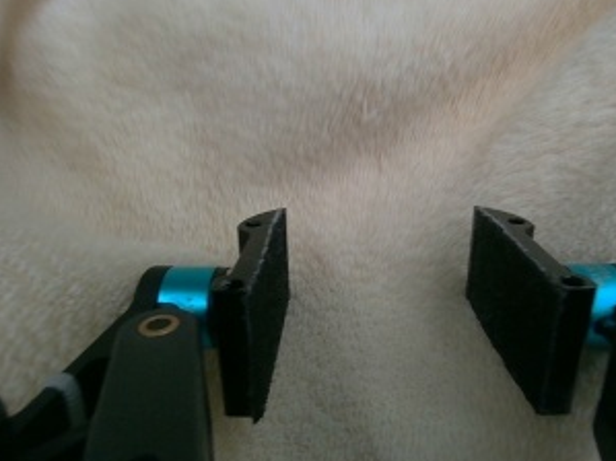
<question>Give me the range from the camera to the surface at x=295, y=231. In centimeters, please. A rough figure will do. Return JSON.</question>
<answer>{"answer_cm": 14}</answer>
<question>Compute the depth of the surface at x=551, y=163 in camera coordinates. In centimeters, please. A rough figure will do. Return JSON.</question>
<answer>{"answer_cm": 13}</answer>
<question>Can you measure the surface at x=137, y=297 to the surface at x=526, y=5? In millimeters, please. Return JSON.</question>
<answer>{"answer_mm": 161}</answer>
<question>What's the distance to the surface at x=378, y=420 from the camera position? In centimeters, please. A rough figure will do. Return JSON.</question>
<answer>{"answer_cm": 10}</answer>
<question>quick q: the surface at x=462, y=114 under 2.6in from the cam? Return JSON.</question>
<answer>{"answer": false}</answer>
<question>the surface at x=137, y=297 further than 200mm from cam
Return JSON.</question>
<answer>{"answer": false}</answer>
